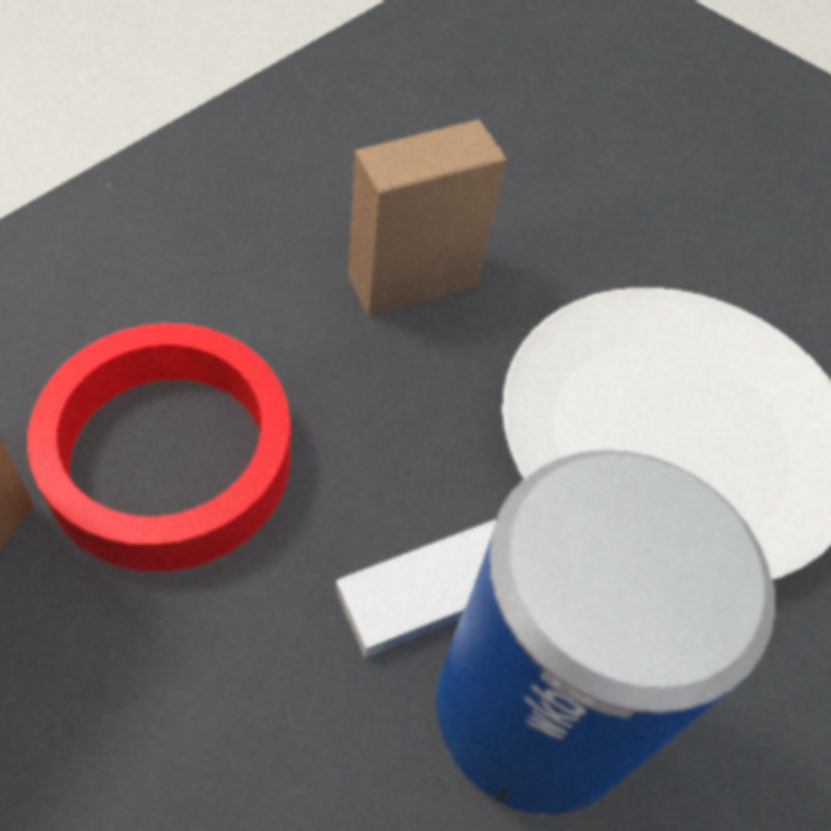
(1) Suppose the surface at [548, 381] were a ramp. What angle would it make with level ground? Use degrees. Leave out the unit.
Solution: 23
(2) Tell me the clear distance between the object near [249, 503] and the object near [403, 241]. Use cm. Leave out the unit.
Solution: 5.9
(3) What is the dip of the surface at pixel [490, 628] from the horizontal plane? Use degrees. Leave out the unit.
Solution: 90
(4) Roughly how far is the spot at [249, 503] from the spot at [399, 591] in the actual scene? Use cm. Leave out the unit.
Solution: 6.1
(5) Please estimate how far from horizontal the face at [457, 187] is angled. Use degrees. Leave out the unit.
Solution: 90
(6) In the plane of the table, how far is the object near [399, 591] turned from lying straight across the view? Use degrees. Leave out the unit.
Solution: 25
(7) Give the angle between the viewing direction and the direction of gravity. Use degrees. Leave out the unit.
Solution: 34
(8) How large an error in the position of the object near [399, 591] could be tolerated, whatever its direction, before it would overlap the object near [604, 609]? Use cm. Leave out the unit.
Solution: 0.6
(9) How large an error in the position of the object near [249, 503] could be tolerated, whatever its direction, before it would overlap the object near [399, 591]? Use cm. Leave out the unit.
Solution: 3.8
